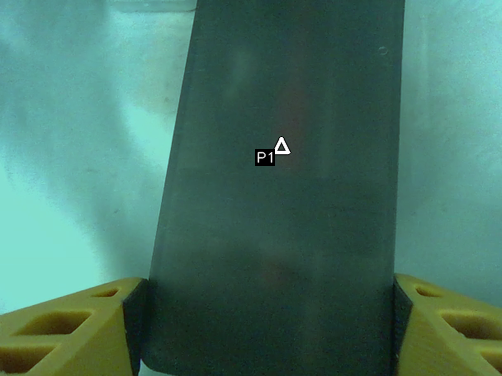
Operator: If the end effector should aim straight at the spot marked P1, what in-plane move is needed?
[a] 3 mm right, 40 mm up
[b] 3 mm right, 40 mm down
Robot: [a]
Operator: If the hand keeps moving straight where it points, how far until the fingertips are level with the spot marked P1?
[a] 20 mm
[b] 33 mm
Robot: [a]
